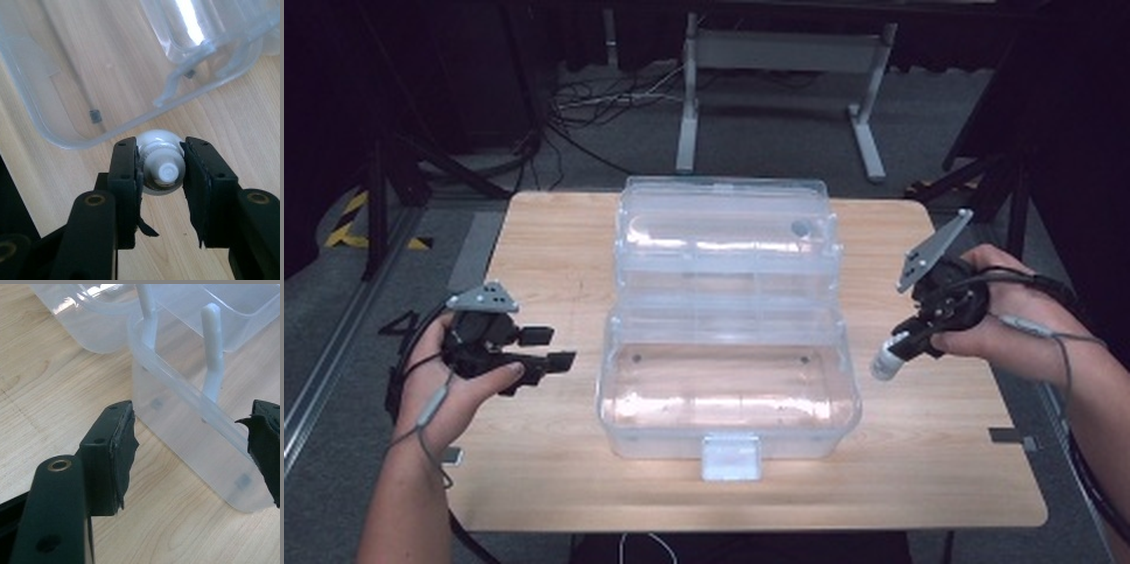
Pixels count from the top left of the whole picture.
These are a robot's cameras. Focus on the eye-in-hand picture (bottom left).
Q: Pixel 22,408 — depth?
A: 26.3 centimetres
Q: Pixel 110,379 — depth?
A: 28.4 centimetres
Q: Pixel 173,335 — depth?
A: 32.1 centimetres
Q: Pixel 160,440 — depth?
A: 25.4 centimetres
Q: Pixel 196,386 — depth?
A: 28.7 centimetres
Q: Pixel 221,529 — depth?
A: 21.7 centimetres
